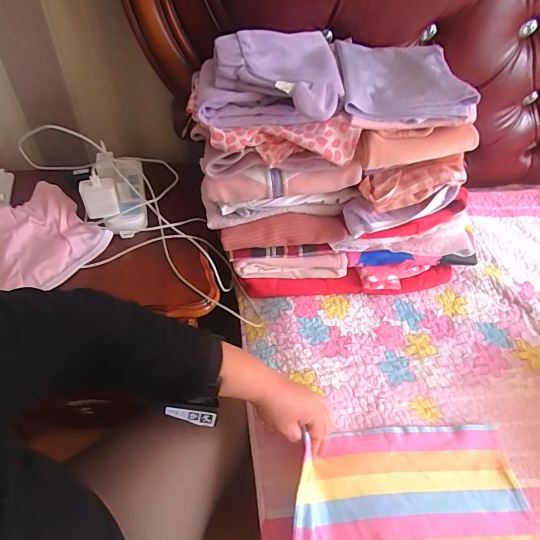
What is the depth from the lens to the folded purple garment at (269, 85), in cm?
52.0
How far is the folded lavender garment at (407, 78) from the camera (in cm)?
52.9
